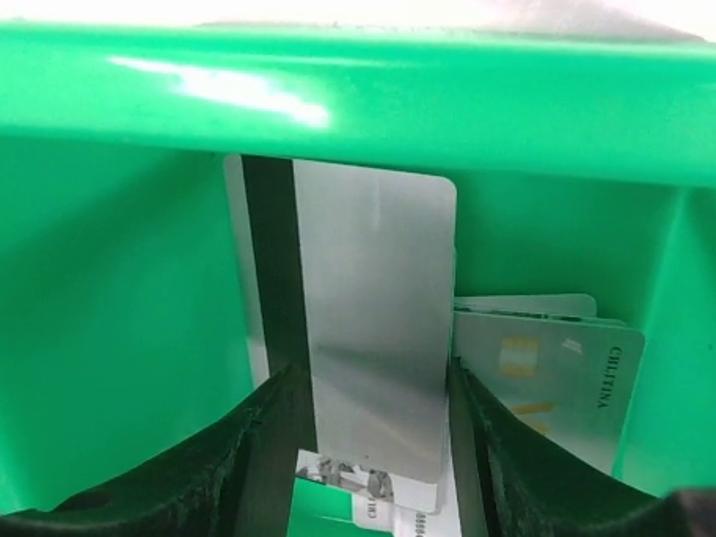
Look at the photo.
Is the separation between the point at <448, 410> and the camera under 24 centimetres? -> yes
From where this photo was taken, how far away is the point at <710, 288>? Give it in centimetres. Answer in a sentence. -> The depth of the point at <710, 288> is 11 centimetres.
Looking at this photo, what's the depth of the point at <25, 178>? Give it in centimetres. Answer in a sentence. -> The estimated depth of the point at <25, 178> from the camera is 9 centimetres.
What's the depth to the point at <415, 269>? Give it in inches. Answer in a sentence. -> Looking through the camera, the point at <415, 269> is about 5 inches away.
